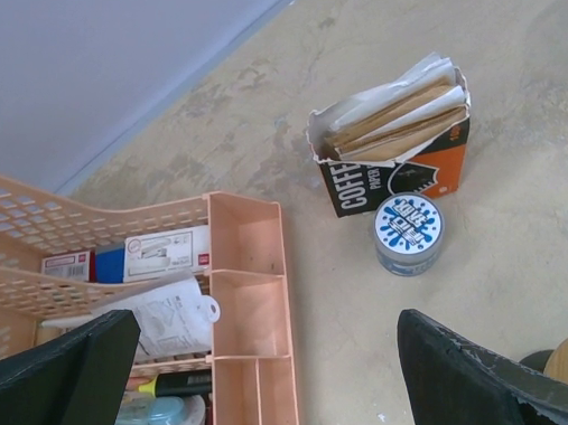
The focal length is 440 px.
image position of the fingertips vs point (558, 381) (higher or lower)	higher
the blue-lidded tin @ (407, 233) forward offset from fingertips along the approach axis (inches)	7.7
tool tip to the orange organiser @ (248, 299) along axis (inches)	7.4
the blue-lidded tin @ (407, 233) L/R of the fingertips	right
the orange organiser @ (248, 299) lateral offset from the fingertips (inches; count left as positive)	+1.2
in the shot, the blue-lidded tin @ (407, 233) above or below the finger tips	above
